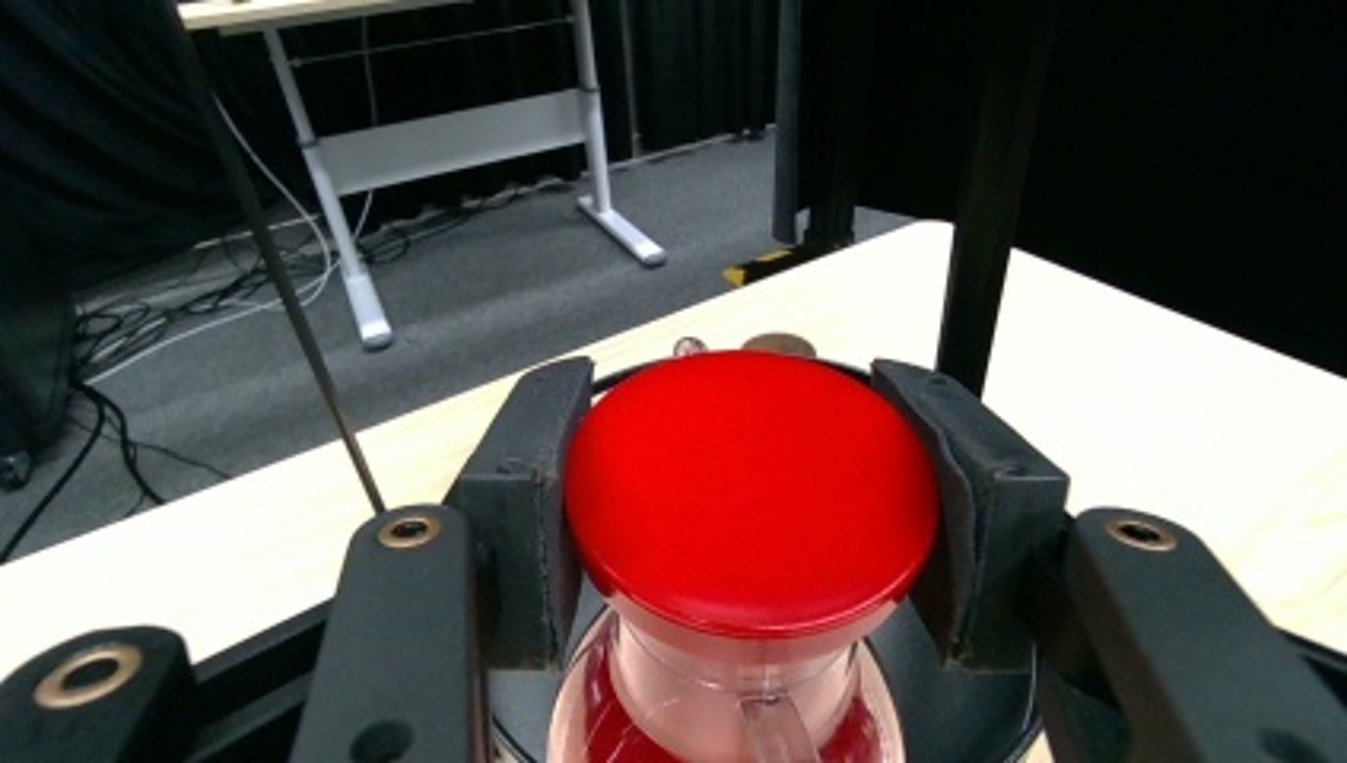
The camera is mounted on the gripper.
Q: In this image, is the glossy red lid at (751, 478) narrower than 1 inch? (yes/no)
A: No
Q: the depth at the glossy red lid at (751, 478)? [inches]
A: 3.2
